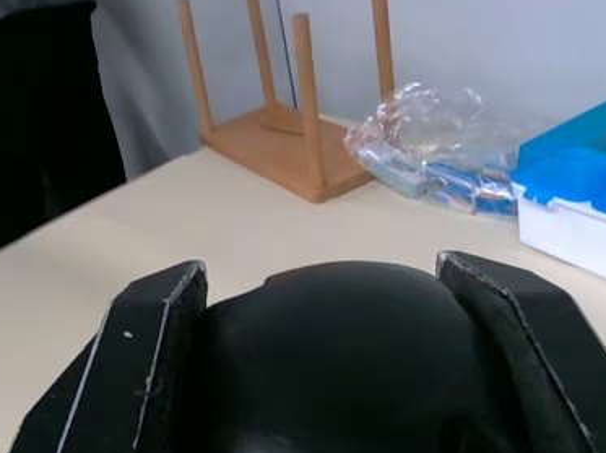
depth at the black handle at pixel (333, 421) - 6.6 cm
distance camera to the spot at pixel (473, 411) - 6.8 cm
the spot at pixel (458, 307)–the black handle at pixel (333, 421) distance - 2.4 cm
which farther the spot at pixel (471, 258) or the spot at pixel (281, 444) - the spot at pixel (471, 258)
depth gap the spot at pixel (458, 307) vs the spot at pixel (44, 447) - 2.1 cm
closest between the spot at pixel (405, 349) and the spot at pixel (298, 187) - the spot at pixel (405, 349)
Distance (the spot at pixel (44, 447), the spot at pixel (281, 444)) - 2.4 cm
